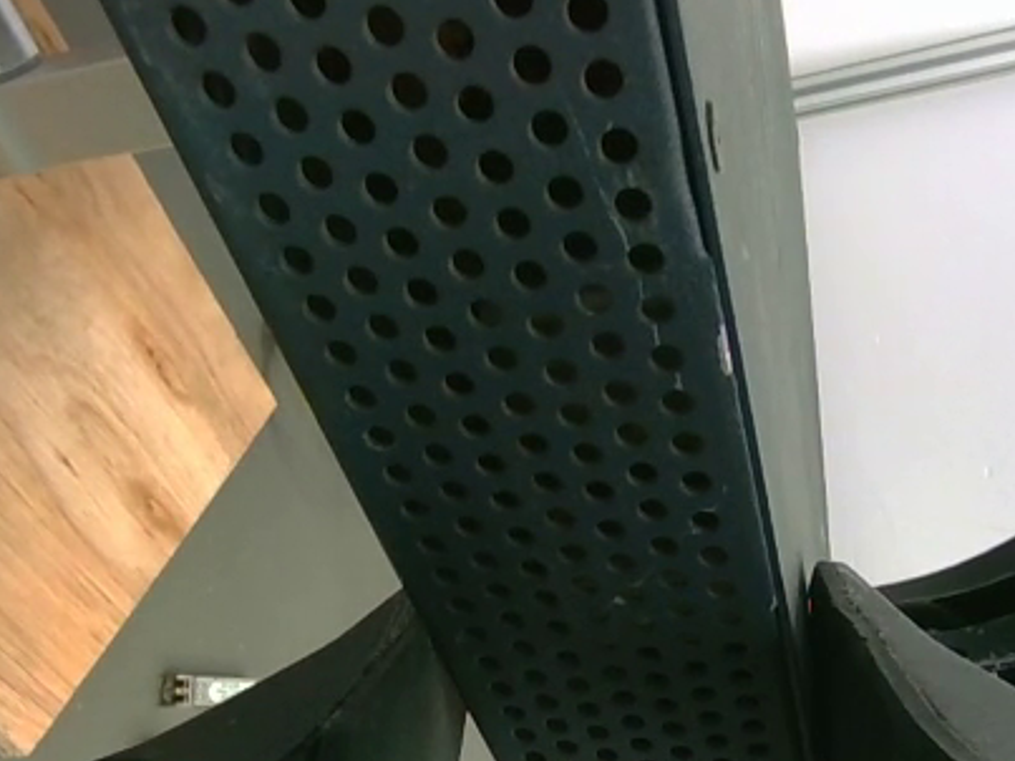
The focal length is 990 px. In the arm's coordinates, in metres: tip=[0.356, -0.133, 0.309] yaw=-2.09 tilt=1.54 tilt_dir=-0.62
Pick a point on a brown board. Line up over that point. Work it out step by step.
Brown board: at (39, 394)
Where the gripper would land: left of the image
Error right in the image: about 0.078 m
Error up in the image: about 0.163 m
Image right, in the arm's axes = (cos(yaw), sin(yaw)) = (cos(-2.09), sin(-2.09)) = (-0.496, -0.868)
Image up, in the arm's axes = (-sin(yaw), cos(yaw)) = (0.868, -0.496)
Move = error right * image right + error up * image up = 0.078 * (-0.496, -0.868) + 0.163 * (0.868, -0.496) = (0.103, -0.149) m
Goal = tip + move = (0.356, -0.133) + (0.103, -0.149) = (0.459, -0.282) m
Length of the move = sqrt(0.103^2 + (-0.149)^2) = 0.181 m
Lined up before moving (within 0.02 m)? 0.181 >= 0.02, so no
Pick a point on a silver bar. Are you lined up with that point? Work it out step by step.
Silver bar: at (76, 104)
Where the gripper would land: left of the image
Error right in the image: about -0.007 m, ignoring height (the point only appears right of the landing spot because of the viewpoint)
Error up in the image: about 0.192 m
Image right, in the arm's axes = (cos(yaw), sin(yaw)) = (cos(-2.09), sin(-2.09)) = (-0.496, -0.868)
Image up, in the arm's axes = (-sin(yaw), cos(yaw)) = (0.868, -0.496)
Move = error right * image right + error up * image up = -0.007 * (-0.496, -0.868) + 0.192 * (0.868, -0.496) = (0.170, -0.089) m
Goal = tip + move = (0.356, -0.133) + (0.170, -0.089) = (0.526, -0.222) m
Length of the move = sqrt(0.170^2 + (-0.089)^2) = 0.192 m
Lined up (within 0.02 m)? 0.192 >= 0.02, so no
